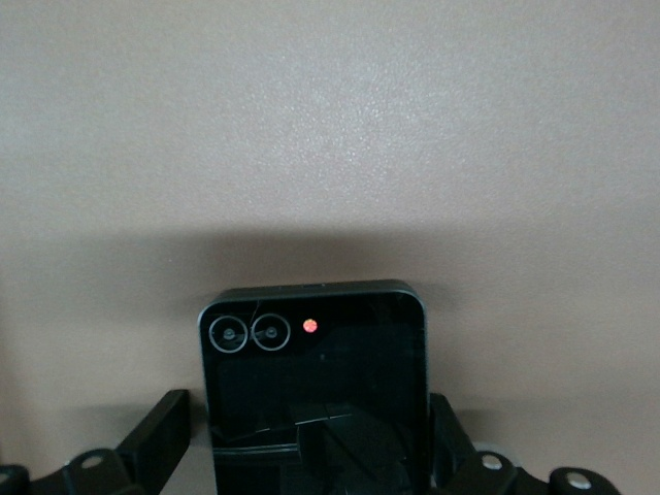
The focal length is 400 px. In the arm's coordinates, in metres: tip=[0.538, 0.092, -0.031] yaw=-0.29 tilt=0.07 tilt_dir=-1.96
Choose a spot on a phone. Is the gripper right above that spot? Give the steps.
Phone: pixel (315, 386)
Going straight down, the gripper lands at: (308, 403)
Offset right in the picture ≈ 0.005 m
Offset up in the picture ≈ 0.025 m
Picture right, in the arm's axes = (cos(yaw), sin(yaw)) = (cos(-0.29), sin(-0.29)) = (0.958, -0.286)
Picture up, in the arm's axes = (-sin(yaw), cos(yaw)) = (0.286, 0.958)
Move = offset right * picture right + offset up * picture up = 0.005 * (0.958, -0.286) + 0.025 * (0.286, 0.958) = (0.012, 0.023) m
Goal = tip + move = (0.538, 0.092) + (0.012, 0.023) = (0.550, 0.115) m
Length of the move = sqrt(0.012^2 + 0.023^2) = 0.026 m
Lined up (within 0.02 m)? 0.026 >= 0.02, so no
